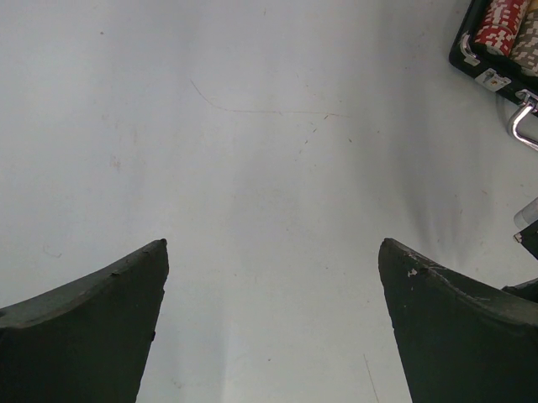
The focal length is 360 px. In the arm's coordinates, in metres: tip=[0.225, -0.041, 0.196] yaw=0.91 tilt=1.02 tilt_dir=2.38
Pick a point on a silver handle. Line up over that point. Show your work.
Silver handle: pixel (531, 101)
Where the gripper would land: (240, 252)
Gap right in the image ≈ 0.303 m
Gap up in the image ≈ 0.158 m
Image right, in the arm's axes = (cos(yaw), sin(yaw)) = (cos(0.91), sin(0.91)) = (0.614, 0.790)
Image up, in the arm's axes = (-sin(yaw), cos(yaw)) = (-0.790, 0.614)
Move = gap right × image right + gap up × image up = 0.303 × (0.614, 0.790) + 0.158 × (-0.790, 0.614) = (0.061, 0.336) m
Goal = tip + move = (0.225, -0.041) + (0.061, 0.336) = (0.286, 0.295) m
Distance to move = √(0.061² + 0.336²) = 0.341 m
Lined up before the move (within 0.02 m)? 0.341 ≥ 0.02, so no
